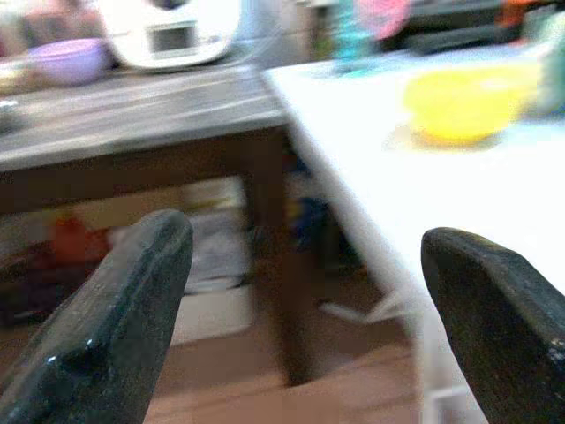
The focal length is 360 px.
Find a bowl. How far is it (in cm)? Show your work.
Position in the image: (71, 62)
Opposite edges: (36, 68), (107, 56)
Size in the image = sqrt((107 - 36)^2 + (68 - 56)^2) = 72 px
Actual size ≈ 14.9 cm
Depth = focal length * actual size / size in the image = 360 * 14.9 / 72 = 74.5 cm
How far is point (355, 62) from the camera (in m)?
0.615
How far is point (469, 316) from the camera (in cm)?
7.8
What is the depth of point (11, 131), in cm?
52.8
